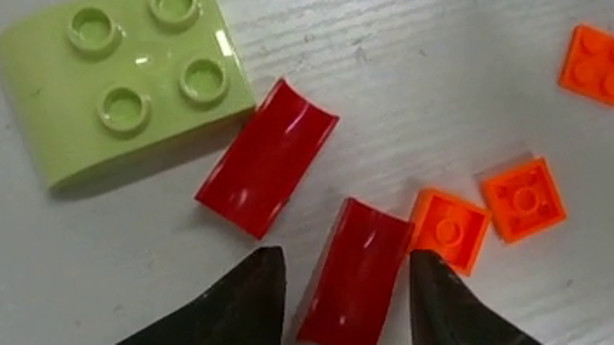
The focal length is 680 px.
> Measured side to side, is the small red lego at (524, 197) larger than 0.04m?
no
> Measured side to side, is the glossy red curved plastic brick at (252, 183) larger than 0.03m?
no
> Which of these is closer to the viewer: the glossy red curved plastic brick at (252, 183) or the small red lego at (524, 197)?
glossy red curved plastic brick
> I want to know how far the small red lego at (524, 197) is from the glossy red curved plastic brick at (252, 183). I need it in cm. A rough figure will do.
6
